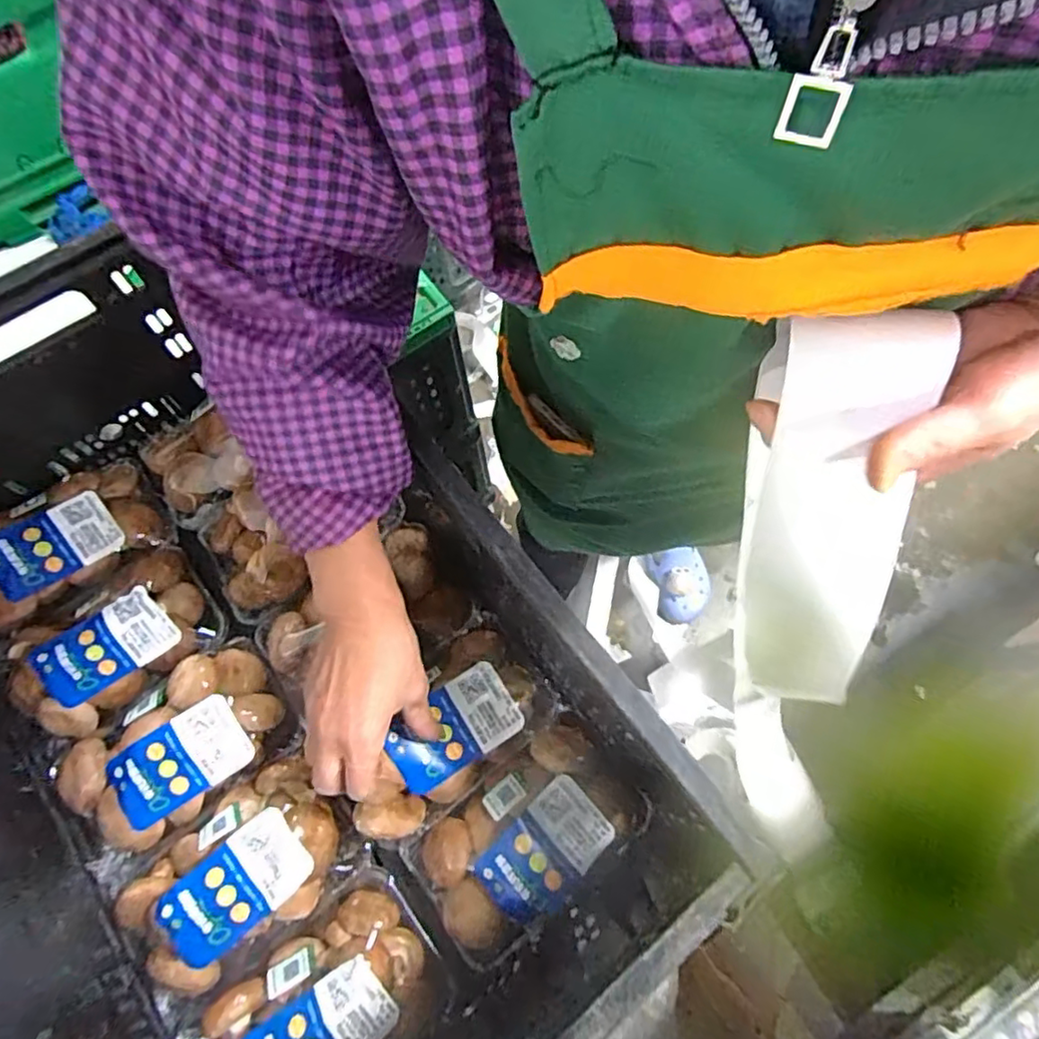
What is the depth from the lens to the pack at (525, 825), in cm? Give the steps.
Edge pixels: (440, 920), (624, 777)
Real span parallel to the image plane: about 17.6 cm
Apparent span = sqrt((624 - 440)^2 + (920 - 777)^2) = 233 px
Focal length: about 630 px
Depth = focal length * real span / apparent span = 630 * 17.6 / 233 = 47.6 cm
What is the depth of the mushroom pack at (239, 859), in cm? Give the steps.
Edge pixels: (147, 967), (338, 822)
Real span parallel to the image plane: about 18.2 cm
Apparent span = sqrt((338 - 147)^2 + (967 - 822)^2) = 240 px
Depth = focal length * real span / apparent span = 630 * 18.2 / 240 = 47.8 cm
